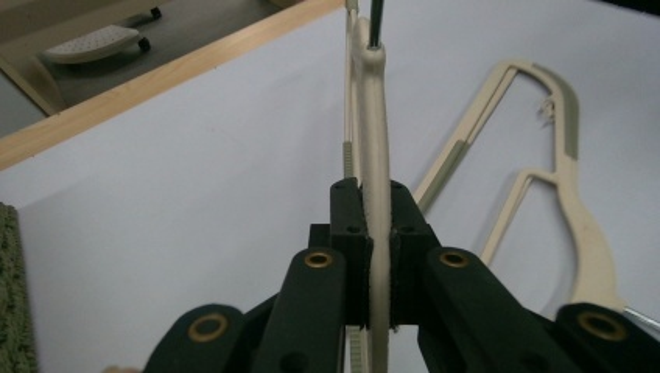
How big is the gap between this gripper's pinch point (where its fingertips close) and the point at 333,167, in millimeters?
168

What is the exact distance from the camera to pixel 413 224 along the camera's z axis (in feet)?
0.268

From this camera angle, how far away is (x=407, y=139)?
290 millimetres

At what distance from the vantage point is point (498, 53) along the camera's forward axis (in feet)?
1.146

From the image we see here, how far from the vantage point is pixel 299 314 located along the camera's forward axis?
5.6 cm

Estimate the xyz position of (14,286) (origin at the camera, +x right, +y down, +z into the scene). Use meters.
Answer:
(-0.212, 0.067, 0.226)

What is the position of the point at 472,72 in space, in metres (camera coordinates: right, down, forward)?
(0.142, -0.114, 0.336)

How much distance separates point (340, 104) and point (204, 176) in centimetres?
14.2

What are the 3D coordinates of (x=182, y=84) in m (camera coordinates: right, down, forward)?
(-0.165, -0.114, 0.375)

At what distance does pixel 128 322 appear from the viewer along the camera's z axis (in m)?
0.217

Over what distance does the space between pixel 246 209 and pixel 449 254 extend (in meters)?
0.212

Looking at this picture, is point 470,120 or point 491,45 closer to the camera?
point 470,120

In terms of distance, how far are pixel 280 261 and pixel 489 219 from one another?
148 mm

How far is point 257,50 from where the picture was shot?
40.1 centimetres

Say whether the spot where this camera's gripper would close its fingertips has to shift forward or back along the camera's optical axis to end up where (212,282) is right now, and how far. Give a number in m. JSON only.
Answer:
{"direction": "forward", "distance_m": 0.115}

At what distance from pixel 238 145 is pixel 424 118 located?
0.554 ft

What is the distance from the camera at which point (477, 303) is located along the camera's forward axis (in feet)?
0.185

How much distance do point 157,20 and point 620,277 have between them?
220.1 cm

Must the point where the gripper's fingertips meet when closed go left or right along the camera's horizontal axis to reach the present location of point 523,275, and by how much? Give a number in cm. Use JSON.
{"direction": "right", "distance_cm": 11.1}

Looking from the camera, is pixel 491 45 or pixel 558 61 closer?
pixel 558 61

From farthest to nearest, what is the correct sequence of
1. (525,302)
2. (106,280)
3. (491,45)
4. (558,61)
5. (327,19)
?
(327,19)
(491,45)
(558,61)
(106,280)
(525,302)

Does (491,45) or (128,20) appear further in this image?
(128,20)

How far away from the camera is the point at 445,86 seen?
327 millimetres

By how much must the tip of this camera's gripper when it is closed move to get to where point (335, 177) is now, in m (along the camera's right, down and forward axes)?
(-0.006, -0.015, 0.159)

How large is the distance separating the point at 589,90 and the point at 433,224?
20.6 centimetres

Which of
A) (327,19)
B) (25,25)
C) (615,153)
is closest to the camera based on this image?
(615,153)

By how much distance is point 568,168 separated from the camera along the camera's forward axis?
25.0cm
